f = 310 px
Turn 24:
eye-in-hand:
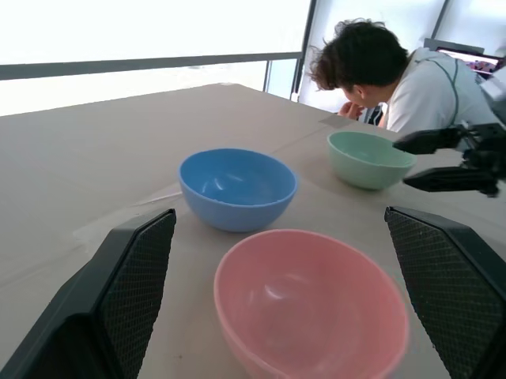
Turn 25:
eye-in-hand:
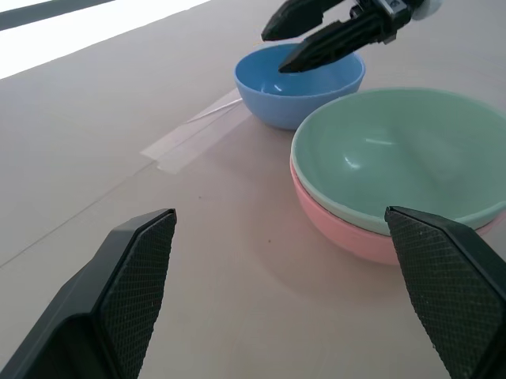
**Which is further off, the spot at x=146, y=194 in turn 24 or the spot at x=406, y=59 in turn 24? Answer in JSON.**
{"answer": "spot at x=406, y=59 in turn 24"}

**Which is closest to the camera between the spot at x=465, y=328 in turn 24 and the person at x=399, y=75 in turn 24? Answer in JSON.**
{"answer": "spot at x=465, y=328 in turn 24"}

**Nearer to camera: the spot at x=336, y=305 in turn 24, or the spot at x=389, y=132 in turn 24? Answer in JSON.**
{"answer": "spot at x=336, y=305 in turn 24"}

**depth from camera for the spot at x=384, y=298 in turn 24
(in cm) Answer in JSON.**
{"answer_cm": 22.7}

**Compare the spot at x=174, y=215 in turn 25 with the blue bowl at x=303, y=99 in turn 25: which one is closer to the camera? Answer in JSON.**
{"answer": "spot at x=174, y=215 in turn 25"}

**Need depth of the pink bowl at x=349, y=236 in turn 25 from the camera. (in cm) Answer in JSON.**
{"answer_cm": 18.2}

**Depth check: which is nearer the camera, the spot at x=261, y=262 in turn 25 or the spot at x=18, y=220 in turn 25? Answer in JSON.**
{"answer": "spot at x=261, y=262 in turn 25"}

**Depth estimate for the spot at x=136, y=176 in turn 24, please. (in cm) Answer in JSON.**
{"answer_cm": 42.2}

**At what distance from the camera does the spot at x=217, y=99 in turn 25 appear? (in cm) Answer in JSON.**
{"answer_cm": 38.9}

